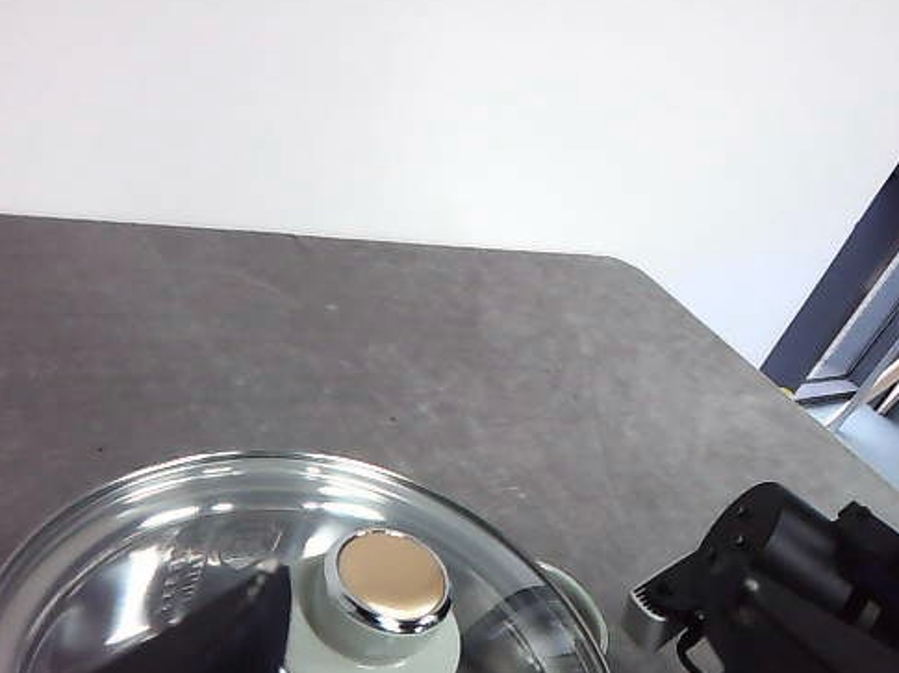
<question>If the image were mirrored left-to-right, which side would the knob be on relative to the lid, left or right?
[A] left
[B] right</question>
<answer>A</answer>
<question>When passing the knob over to the lid, does the object travel leftward in the photo?
[A] no
[B] yes</question>
<answer>B</answer>
